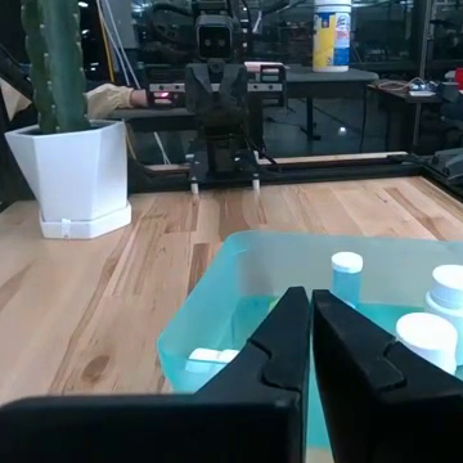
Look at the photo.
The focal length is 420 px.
Exercise: find the lateral displacement from the fingertips to the bottle at pixel 454,295. No need to be exact.
Answer:
12 cm to the right
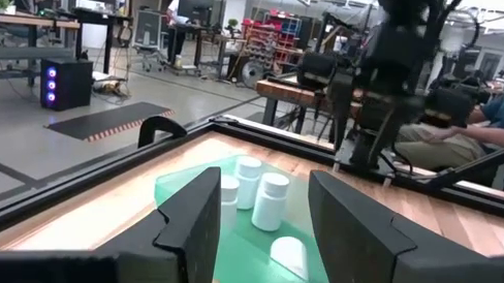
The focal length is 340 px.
Exercise: find the lateral displacement from the fingertips to the bottle at pixel 274,184. No need to be exact.
Answer:
4 cm to the right
